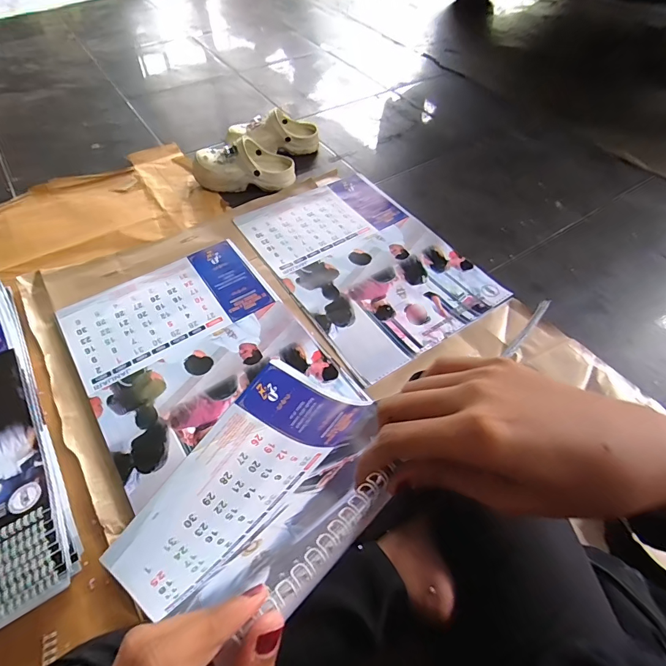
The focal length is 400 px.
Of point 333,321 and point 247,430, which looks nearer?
point 247,430

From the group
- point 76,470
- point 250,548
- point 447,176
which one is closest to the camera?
point 250,548

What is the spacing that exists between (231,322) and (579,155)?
3.643 feet

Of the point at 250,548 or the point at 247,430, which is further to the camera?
the point at 247,430

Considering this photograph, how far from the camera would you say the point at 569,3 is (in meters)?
2.052

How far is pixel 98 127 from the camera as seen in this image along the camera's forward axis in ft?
3.789

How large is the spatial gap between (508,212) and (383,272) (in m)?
0.410

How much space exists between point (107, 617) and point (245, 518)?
21.7cm

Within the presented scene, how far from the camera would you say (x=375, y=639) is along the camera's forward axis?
1.372ft

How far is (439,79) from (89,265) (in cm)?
140.5

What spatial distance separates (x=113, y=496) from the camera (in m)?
0.582

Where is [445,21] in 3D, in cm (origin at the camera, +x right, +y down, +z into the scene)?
(53.1, -147.5, 188.5)

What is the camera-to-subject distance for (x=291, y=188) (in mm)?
1022

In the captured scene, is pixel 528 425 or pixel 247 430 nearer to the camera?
pixel 528 425

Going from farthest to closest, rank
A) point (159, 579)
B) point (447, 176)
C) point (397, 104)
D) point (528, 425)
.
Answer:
point (397, 104) → point (447, 176) → point (159, 579) → point (528, 425)

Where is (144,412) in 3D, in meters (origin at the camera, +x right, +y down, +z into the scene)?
(-0.312, 0.131, 0.651)

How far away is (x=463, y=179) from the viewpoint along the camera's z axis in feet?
3.560

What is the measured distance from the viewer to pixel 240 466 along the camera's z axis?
1.977ft

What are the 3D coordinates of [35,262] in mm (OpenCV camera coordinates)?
(-637, -150, 832)

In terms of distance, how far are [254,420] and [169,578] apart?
0.782 feet

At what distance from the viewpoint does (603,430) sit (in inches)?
7.31

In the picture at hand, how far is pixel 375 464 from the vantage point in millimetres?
213

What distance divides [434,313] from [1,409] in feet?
2.514
